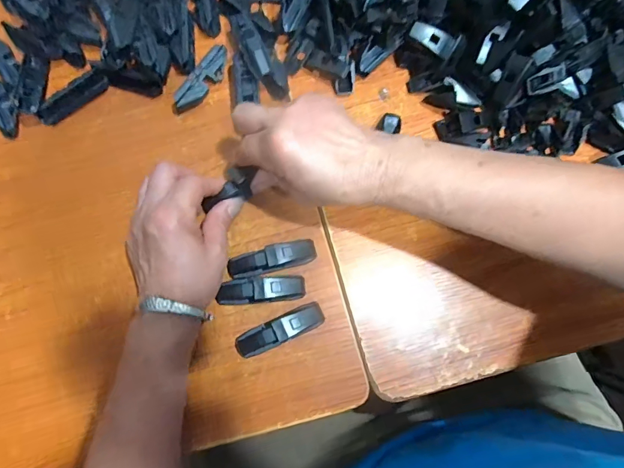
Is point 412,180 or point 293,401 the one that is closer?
point 412,180

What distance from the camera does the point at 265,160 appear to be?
11.59 inches

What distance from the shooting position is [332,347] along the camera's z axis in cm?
34.4

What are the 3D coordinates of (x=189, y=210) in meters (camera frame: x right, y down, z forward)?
(-0.094, -0.018, 0.305)

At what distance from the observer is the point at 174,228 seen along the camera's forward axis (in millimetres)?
297

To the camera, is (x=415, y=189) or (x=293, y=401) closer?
(x=415, y=189)

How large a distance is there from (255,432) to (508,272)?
0.256 m

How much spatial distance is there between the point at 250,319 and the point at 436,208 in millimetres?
177

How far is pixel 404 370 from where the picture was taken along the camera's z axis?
0.345 m

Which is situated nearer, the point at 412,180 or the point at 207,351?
the point at 412,180

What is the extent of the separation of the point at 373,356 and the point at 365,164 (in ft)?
0.534

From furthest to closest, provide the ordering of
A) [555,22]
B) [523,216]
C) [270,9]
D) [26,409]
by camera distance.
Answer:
1. [270,9]
2. [555,22]
3. [26,409]
4. [523,216]

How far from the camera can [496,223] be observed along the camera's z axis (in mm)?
275

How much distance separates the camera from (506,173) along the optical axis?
27.6 centimetres

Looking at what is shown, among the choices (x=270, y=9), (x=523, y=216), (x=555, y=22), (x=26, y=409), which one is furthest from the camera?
(x=270, y=9)

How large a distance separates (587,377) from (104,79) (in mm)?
604

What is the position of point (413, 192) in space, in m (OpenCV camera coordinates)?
(0.068, -0.028, 0.282)

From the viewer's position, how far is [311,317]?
33.7cm

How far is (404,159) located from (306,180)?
6.9 cm

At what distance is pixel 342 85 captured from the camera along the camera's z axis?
0.394m

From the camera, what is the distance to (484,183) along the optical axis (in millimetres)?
275

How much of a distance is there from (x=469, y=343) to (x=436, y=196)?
14.4cm

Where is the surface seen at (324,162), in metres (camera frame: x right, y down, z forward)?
(0.008, -0.050, 0.287)
